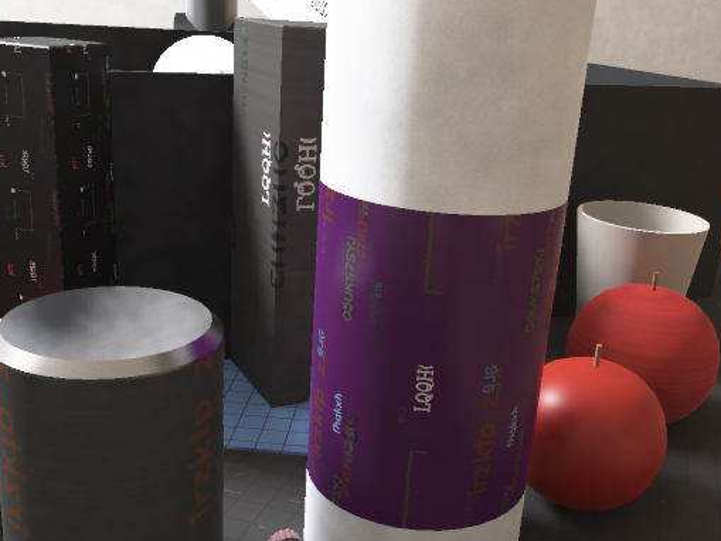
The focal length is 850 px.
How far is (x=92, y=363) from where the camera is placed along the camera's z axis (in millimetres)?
250

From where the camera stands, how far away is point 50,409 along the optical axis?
0.825 feet

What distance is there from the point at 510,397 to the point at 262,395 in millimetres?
210

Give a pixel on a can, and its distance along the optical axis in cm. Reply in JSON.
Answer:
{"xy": [109, 460], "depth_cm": 25.7}

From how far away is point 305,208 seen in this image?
17.01 inches

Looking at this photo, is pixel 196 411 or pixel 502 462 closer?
pixel 196 411

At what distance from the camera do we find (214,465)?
0.29 metres

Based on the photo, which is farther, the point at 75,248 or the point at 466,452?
the point at 75,248

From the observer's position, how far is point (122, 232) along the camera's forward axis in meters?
0.47

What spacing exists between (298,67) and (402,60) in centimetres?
16.5

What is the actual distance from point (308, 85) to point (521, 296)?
0.604ft

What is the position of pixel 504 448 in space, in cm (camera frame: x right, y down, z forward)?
(5.1, 6.3, 29.6)

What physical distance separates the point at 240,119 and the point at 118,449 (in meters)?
0.24

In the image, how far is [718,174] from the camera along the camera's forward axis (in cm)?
65.6

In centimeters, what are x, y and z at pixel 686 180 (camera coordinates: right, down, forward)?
(24.9, -6.9, 64.2)

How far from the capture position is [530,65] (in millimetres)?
251

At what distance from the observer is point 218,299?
0.50 m

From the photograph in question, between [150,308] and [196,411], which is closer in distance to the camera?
[196,411]
